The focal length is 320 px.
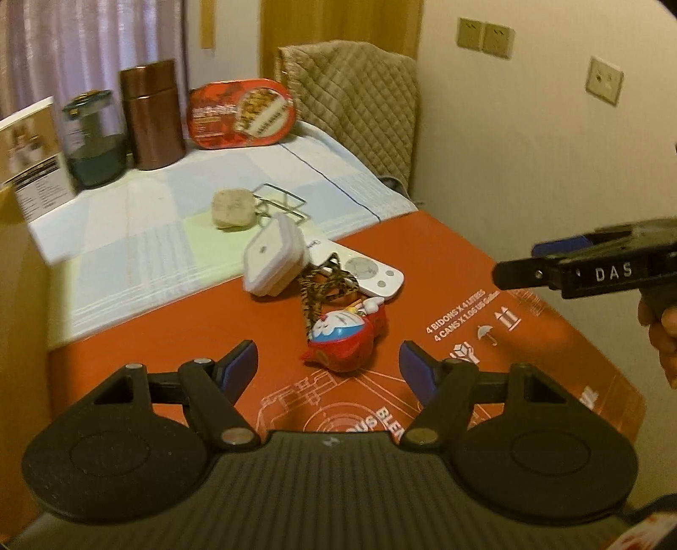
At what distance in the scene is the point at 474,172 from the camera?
0.81 meters

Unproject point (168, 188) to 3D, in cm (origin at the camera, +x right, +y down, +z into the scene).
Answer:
(-25.0, -12.3, 43.0)

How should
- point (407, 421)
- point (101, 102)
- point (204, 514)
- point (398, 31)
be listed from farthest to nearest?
point (398, 31) > point (101, 102) > point (407, 421) > point (204, 514)

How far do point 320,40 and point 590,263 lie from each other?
736 mm

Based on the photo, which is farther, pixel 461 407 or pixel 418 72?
pixel 418 72

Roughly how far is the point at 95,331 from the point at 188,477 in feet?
0.90

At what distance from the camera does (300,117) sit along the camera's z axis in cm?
63.9

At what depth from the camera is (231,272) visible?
30.8 cm

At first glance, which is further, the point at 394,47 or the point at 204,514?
the point at 394,47

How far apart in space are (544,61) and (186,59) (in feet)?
4.26

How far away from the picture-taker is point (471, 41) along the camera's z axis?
624 millimetres

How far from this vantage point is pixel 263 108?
51.8cm

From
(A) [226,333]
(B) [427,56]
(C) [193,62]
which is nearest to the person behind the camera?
(A) [226,333]

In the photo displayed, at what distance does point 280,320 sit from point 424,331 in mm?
127

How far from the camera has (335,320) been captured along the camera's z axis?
8.59 inches

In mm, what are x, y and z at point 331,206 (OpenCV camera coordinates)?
(0, -81, 407)

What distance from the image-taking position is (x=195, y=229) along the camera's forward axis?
35.6 centimetres

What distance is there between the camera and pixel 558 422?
0.175 feet

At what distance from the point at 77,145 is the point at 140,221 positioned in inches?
8.68

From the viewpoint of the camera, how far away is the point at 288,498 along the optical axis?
0.141 feet

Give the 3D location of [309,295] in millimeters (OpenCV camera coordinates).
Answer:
(-18, 23, 268)

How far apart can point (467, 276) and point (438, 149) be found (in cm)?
69.1

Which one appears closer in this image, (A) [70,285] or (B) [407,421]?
(B) [407,421]
